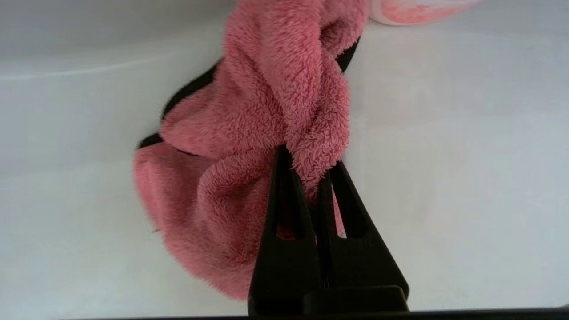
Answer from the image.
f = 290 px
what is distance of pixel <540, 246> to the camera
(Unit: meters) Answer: 0.321 meters
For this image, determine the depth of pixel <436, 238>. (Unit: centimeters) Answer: 26.8 centimeters
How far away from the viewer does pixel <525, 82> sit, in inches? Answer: 10.5 inches
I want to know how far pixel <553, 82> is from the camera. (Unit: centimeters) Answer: 27.8 centimeters
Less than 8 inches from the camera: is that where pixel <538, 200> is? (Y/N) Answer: N
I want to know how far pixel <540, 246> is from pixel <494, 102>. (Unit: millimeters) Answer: 189 millimeters
